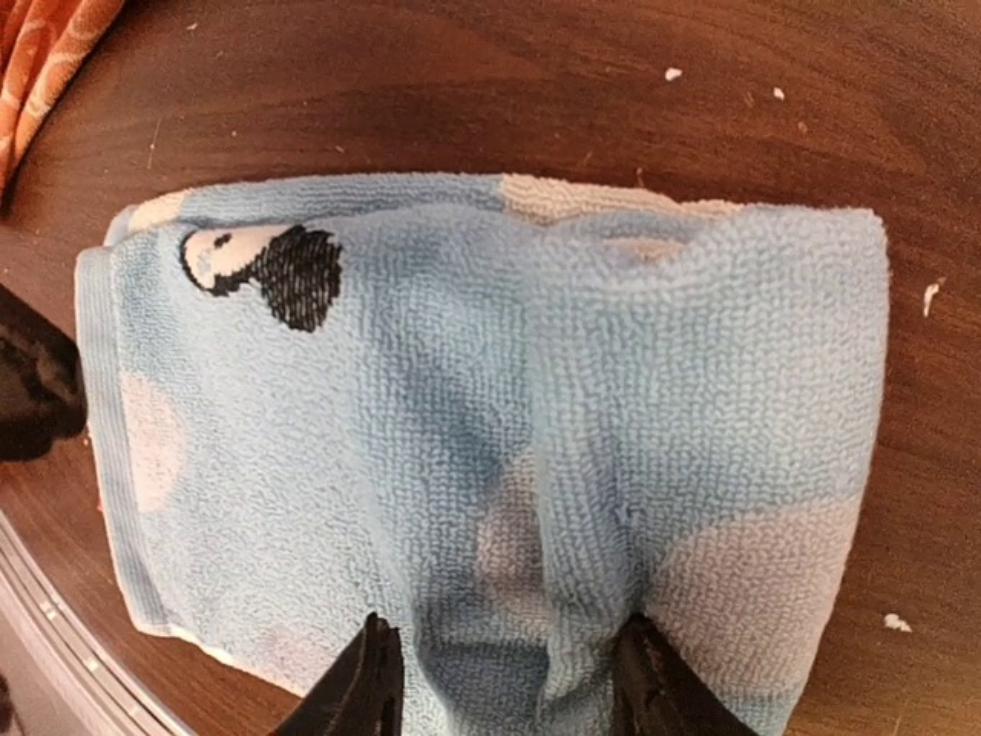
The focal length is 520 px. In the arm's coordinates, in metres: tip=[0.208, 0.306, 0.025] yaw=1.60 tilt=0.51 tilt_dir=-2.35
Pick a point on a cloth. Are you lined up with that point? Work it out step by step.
Cloth: pixel (506, 414)
Where the gripper would land: (506, 643)
Gap right in the picture ≈ 0.002 m
Gap up in the picture ≈ 0.047 m
Picture right, in the arm's axes = (cos(yaw), sin(yaw)) = (cos(1.60), sin(1.60)) = (-0.029, 1.000)
Picture up, in the arm's axes = (-sin(yaw), cos(yaw)) = (-1.000, -0.029)
Move = gap right × picture right + gap up × picture up = 0.002 × (-0.029, 1.000) + 0.047 × (-1.000, -0.029) = (-0.047, 0.001) m
New position = tip + move = (0.208, 0.306) + (-0.047, 0.001) = (0.161, 0.307) m
Length of the move = √((-0.047)² + 0.001²) = 0.047 m
Lined up (within 0.02 m)? 0.047 ≥ 0.02, so no
